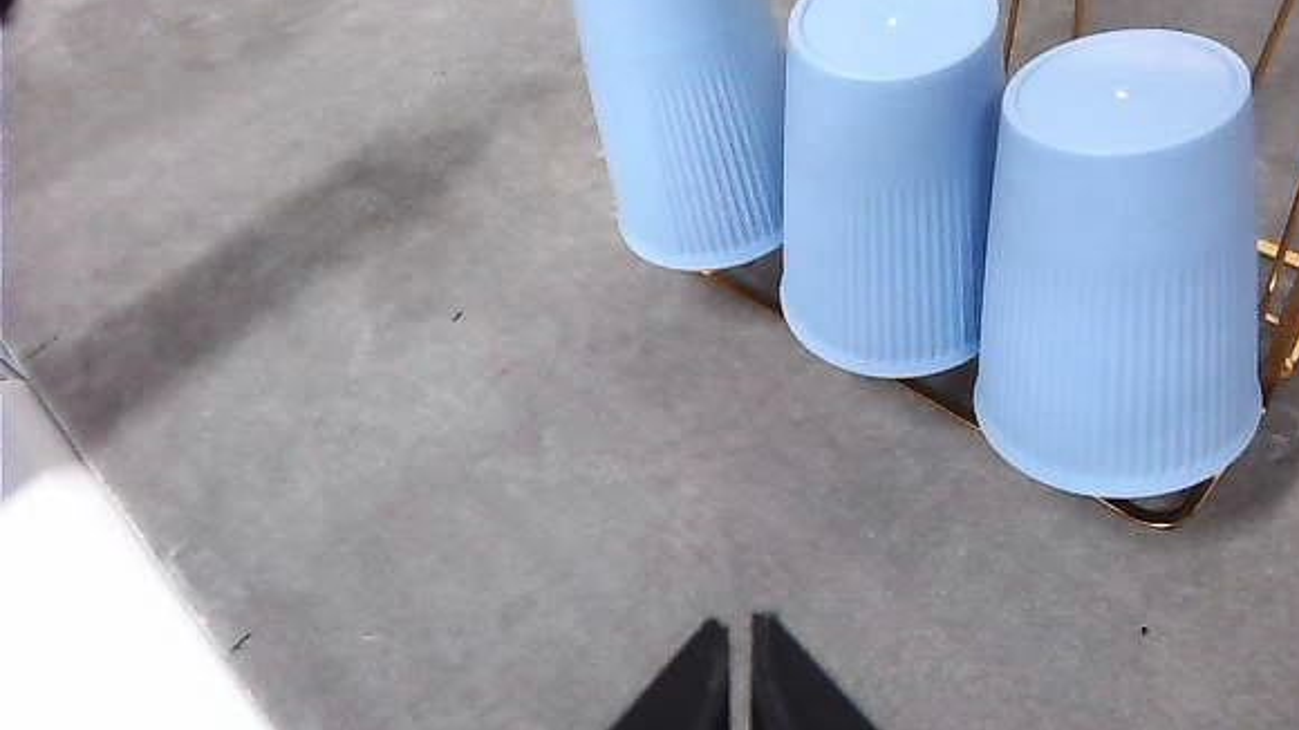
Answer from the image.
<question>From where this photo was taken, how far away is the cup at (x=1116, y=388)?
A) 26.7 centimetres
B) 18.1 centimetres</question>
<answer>A)</answer>
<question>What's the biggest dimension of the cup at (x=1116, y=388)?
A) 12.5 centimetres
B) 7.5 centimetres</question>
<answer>A)</answer>
